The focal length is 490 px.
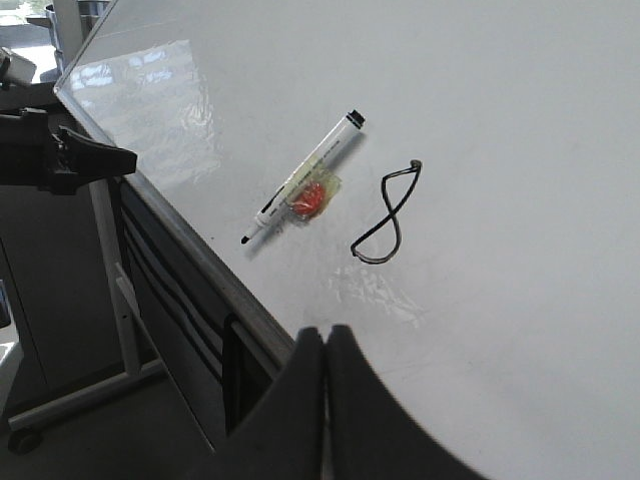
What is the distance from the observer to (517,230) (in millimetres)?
284

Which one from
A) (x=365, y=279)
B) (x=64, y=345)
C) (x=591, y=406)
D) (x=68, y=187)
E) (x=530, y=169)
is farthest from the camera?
(x=64, y=345)

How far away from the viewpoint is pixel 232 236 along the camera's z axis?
443mm

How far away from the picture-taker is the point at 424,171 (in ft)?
1.107

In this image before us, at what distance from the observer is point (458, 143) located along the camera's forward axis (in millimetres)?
327

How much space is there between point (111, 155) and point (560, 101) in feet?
1.242

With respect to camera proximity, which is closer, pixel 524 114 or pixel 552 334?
pixel 552 334

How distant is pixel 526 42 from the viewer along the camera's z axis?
320 mm

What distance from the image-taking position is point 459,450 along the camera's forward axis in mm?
265

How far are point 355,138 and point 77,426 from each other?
1.257 metres

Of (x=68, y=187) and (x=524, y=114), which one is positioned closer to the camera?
(x=524, y=114)

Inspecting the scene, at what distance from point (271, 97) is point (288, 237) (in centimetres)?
16.0

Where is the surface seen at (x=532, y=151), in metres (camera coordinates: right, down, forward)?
(0.127, -0.053, 0.293)

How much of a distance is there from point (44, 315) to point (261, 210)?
0.945m

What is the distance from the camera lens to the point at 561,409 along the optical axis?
24.3cm

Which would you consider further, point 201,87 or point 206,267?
point 201,87

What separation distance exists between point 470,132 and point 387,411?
0.281 m

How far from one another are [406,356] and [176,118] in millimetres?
416

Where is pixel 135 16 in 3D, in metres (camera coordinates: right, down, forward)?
(-0.287, -0.349, 0.767)

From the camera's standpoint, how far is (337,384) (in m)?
0.085

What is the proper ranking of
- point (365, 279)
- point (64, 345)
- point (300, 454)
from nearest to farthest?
point (300, 454) < point (365, 279) < point (64, 345)

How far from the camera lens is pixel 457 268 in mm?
299

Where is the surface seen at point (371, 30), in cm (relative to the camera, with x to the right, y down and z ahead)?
(4.4, -17.9, 41.8)
